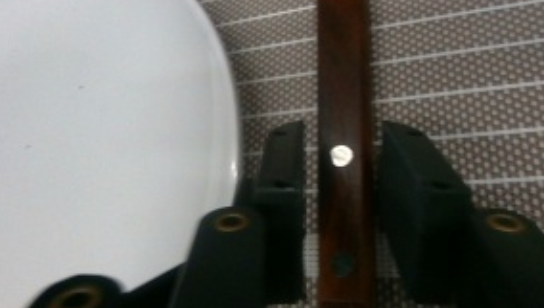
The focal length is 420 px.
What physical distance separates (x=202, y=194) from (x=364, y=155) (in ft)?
0.170

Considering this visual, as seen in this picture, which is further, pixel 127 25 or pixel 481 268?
pixel 127 25

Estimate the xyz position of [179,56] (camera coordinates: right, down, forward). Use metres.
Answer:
(-0.031, -0.033, 0.140)

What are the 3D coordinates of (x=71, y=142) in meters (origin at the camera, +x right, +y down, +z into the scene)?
(-0.073, -0.004, 0.157)

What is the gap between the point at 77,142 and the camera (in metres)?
0.156

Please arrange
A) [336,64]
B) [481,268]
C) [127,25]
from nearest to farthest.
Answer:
[481,268] < [336,64] < [127,25]

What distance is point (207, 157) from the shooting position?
0.124 m

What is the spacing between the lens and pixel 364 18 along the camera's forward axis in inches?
4.44

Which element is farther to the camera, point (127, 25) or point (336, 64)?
point (127, 25)

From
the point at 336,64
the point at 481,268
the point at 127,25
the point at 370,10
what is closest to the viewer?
the point at 481,268

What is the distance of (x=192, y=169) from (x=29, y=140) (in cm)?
8.0

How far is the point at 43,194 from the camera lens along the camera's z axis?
0.509 feet

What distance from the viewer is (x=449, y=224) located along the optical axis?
68mm

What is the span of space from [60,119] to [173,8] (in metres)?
0.063

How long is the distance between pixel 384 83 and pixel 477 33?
30mm

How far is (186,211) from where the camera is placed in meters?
0.125

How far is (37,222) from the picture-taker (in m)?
0.152

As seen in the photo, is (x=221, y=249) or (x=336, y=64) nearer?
(x=221, y=249)

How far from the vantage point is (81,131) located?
6.18 inches

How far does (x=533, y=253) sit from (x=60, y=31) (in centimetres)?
18.3

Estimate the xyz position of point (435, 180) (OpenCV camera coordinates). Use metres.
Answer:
(0.028, 0.005, 0.070)

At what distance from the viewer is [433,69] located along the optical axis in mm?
116

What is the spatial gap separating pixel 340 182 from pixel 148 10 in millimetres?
102
